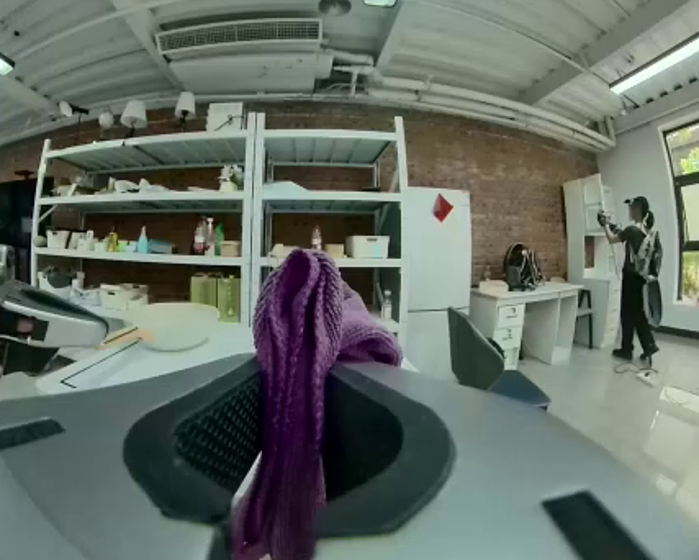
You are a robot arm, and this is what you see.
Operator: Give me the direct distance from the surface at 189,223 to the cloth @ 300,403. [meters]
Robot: The distance is about 2.36 m.
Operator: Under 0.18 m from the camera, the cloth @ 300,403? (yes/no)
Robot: yes
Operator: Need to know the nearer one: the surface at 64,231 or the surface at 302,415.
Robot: It's the surface at 302,415.
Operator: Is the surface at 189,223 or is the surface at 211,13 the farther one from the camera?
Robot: It's the surface at 189,223.
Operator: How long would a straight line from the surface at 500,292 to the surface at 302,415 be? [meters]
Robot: About 2.39 m.
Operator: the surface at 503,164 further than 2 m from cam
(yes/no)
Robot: yes
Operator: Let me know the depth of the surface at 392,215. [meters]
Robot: I'd estimate 1.82 m.
